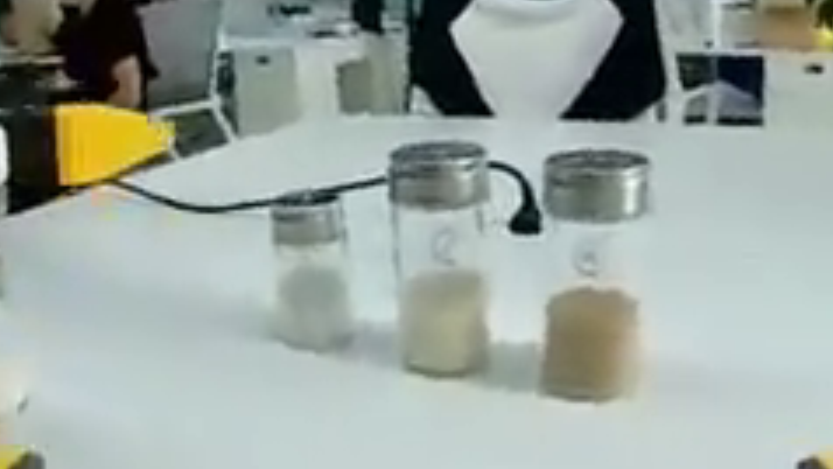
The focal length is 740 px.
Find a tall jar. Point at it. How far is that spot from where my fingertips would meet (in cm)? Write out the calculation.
Where the fingertips would meet: at (479, 434), depth ≈ 12.8 cm
Tall jar: at (439, 180), depth ≈ 37.5 cm
Forward = object depth − fingertip depth = 37.5 − 12.8 = 24.7 cm
Right of the fingertips ≈ 0.0 cm
Down from the fingertips ≈ -3.2 cm
Straight-line distance = √(forward² + right² + down²) = √(24.7² + 0.0² + (-3.2)²) = 24.9 cm
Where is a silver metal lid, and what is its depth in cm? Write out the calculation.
Position in the image: (593, 187)
Edges: (544, 187), (649, 187)
Apparent span = 649 − 544 = 105 px
True span ≈ 5.1 cm
Distance from the camera = focal length × true span ÷ apparent span = 740 × 5.1 ÷ 105 = 35.9 cm
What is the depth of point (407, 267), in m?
0.393
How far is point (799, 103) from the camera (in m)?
2.535
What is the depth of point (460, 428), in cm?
34.1
